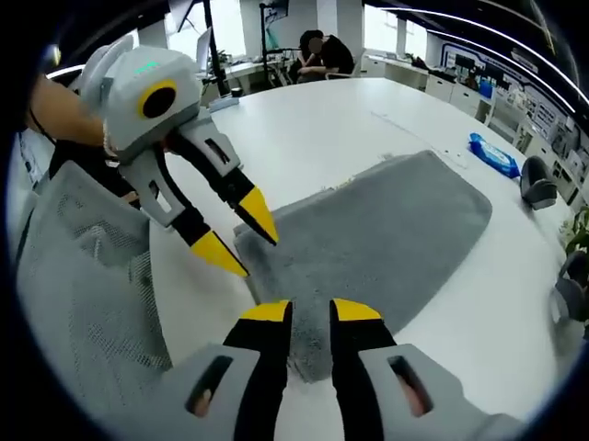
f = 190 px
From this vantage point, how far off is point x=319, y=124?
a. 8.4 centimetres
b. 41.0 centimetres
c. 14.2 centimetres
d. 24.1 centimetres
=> b. 41.0 centimetres
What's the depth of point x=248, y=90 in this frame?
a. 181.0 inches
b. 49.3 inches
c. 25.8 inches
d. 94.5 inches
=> d. 94.5 inches
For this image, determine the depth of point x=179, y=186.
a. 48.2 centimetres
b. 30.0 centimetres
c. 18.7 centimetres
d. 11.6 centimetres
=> b. 30.0 centimetres
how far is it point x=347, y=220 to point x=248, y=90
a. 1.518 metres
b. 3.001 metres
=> b. 3.001 metres
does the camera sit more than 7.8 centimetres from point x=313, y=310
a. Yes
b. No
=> a. Yes
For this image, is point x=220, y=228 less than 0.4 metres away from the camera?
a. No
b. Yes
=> b. Yes
